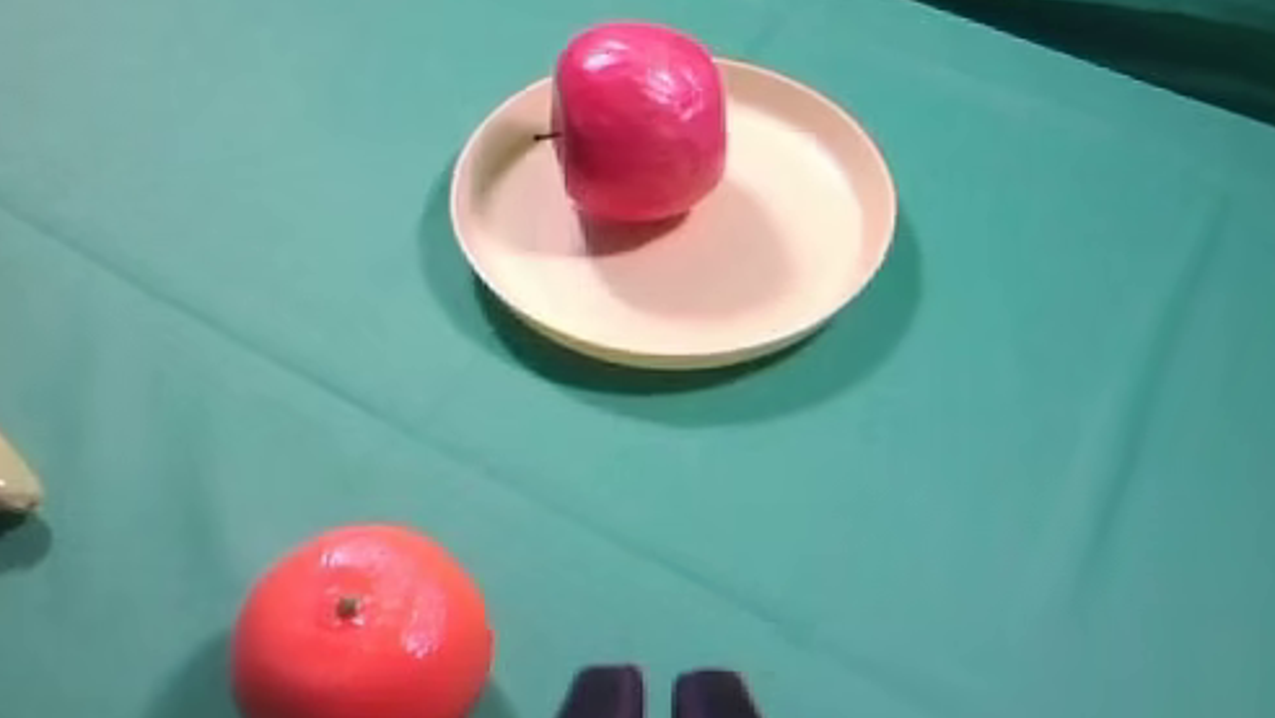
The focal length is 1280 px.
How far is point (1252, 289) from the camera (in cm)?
53.6
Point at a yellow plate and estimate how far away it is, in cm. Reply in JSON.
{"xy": [807, 242], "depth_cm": 54.1}
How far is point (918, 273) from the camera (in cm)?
53.8
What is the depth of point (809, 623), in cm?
43.3
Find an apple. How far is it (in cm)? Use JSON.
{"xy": [638, 117], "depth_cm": 48.3}
